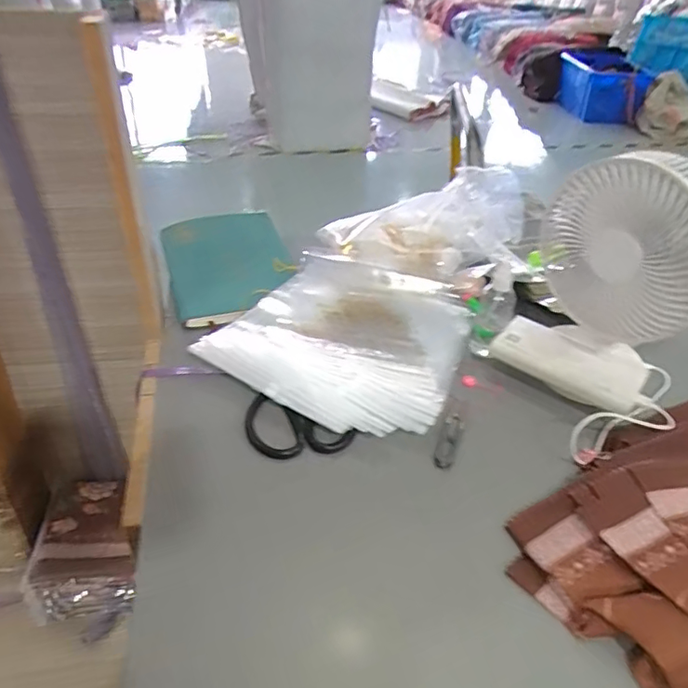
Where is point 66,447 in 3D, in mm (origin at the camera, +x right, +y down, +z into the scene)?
(-448, 167, 865)

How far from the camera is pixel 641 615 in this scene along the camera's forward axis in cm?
40.7

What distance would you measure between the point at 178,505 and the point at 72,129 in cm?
39.3

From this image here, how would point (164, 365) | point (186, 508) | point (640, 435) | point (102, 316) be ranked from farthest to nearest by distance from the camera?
point (102, 316) → point (164, 365) → point (640, 435) → point (186, 508)

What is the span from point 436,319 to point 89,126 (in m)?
0.467

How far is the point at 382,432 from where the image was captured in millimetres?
549

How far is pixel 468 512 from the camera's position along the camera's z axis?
19.84 inches

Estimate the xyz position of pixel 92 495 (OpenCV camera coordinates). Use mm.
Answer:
(-417, 251, 890)

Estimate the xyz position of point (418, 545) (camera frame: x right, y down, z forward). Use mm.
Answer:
(68, 182, 485)

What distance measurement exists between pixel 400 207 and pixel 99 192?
16.72 inches

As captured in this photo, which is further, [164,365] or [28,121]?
[164,365]

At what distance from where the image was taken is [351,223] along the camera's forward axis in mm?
821

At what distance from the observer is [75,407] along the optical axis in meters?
0.817

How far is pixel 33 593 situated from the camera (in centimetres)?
76.5

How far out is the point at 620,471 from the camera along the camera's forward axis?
52.1 centimetres

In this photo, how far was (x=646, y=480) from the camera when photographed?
20.24 inches

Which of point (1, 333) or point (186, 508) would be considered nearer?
point (186, 508)

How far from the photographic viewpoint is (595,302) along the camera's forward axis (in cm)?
57.4

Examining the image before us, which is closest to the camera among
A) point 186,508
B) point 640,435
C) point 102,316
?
point 186,508

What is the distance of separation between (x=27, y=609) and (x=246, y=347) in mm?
560

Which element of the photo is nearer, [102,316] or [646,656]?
[646,656]

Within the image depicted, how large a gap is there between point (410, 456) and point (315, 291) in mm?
290

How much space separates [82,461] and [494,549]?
70.1 cm
